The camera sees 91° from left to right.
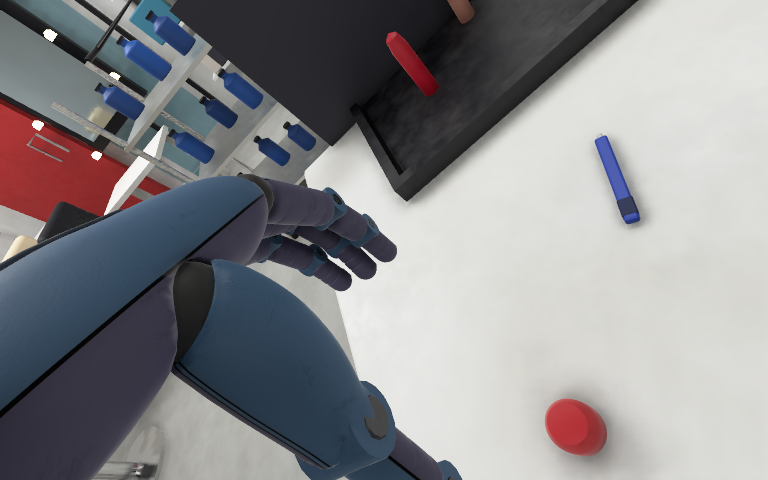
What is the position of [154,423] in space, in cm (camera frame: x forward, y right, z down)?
(242.1, -146.6, 117.2)

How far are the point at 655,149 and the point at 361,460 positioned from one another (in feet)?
1.506

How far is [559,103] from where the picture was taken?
0.518m

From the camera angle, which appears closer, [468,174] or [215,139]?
[468,174]

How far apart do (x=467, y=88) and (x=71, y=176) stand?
4.329 meters

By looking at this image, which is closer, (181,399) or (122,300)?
(122,300)

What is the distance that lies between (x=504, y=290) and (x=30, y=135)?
440.0cm

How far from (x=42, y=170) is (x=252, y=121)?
3.004 meters

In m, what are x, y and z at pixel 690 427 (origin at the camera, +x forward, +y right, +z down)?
(0.297, 0.240, 0.147)

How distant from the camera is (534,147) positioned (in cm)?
51.2

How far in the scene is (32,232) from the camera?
4.081m

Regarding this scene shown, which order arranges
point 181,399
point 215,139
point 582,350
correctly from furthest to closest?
point 181,399 > point 215,139 > point 582,350

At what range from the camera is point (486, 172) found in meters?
0.546

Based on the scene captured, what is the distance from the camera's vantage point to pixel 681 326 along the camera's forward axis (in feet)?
1.076

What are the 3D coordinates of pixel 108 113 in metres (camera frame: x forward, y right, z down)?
(3.312, -2.407, -1.105)

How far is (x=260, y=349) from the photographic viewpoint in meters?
0.082

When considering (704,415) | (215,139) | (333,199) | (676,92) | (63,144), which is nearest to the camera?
(333,199)

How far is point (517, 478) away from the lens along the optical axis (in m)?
0.355

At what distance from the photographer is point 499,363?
1.355ft

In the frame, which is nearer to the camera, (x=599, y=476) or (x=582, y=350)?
(x=599, y=476)

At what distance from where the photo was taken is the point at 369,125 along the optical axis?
0.743 m

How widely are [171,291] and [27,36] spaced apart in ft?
13.425

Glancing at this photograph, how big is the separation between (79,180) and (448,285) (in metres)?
4.416
